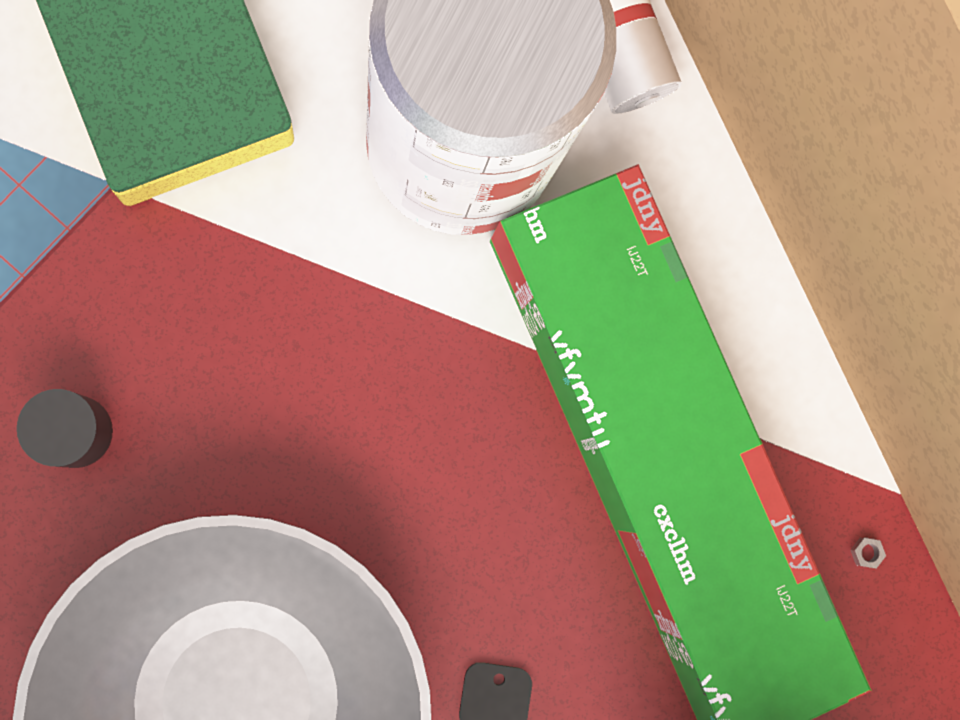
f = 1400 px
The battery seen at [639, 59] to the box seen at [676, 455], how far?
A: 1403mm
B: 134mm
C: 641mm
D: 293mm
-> B
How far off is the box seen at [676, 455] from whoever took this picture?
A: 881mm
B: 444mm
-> B
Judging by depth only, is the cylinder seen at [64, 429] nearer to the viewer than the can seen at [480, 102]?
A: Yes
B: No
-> B
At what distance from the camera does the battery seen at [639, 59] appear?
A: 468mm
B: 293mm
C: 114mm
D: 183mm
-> A
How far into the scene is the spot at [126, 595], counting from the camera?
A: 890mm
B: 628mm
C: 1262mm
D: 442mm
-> D
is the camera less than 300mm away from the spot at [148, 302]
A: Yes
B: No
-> B
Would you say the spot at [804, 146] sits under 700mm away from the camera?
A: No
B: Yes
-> B
